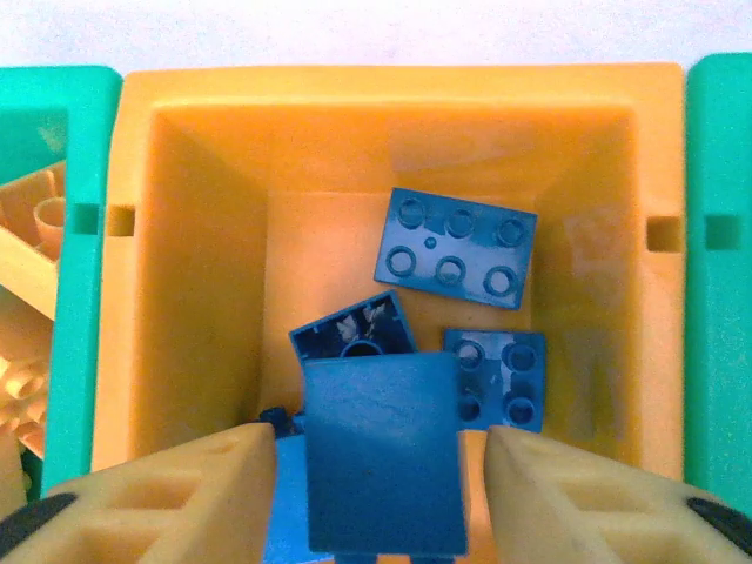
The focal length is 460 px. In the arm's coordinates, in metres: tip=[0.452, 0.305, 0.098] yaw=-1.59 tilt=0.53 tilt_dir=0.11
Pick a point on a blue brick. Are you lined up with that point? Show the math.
Blue brick: pixel (382, 452)
Going straight down, the gripper lands at: (380, 447)
Gap right in the picture ≈ 0.001 m
Gap up in the picture ≈ 0.001 m
Picture right, in the arm's axes = (cos(yaw), sin(yaw)) = (cos(-1.59), sin(-1.59)) = (-0.019, -1.000)
Picture up, in the arm's axes = (-sin(yaw), cos(yaw)) = (1.000, -0.019)
Move = gap right · picture right + gap up · picture up = 0.001 · (-0.019, -1.000) + 0.001 · (1.000, -0.019) = (0.001, -0.001) m
New position = tip + move = (0.452, 0.305) + (0.001, -0.001) = (0.453, 0.304) m
Distance to move = √(0.001² + (-0.001)²) = 0.001 m
Lined up (within 0.02 m)? 0.001 < 0.02, so yes
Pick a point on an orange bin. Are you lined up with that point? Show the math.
Orange bin: pixel (176, 235)
Going straight down, the gripper lands at: (380, 447)
Gap right in the picture ≈ -0.050 m
Gap up in the picture ≈ 0.045 m
Picture right, in the arm's axes = (cos(yaw), sin(yaw)) = (cos(-1.59), sin(-1.59)) = (-0.019, -1.000)
Picture up, in the arm's axes = (-sin(yaw), cos(yaw)) = (1.000, -0.019)
Move = gap right · picture right + gap up · picture up = -0.050 · (-0.019, -1.000) + 0.045 · (1.000, -0.019) = (0.046, 0.049) m
New position = tip + move = (0.452, 0.305) + (0.046, 0.049) = (0.498, 0.354) m
Distance to move = √(0.046² + 0.049²) = 0.067 m
Lined up (within 0.02 m)? 0.067 ≥ 0.02, so no
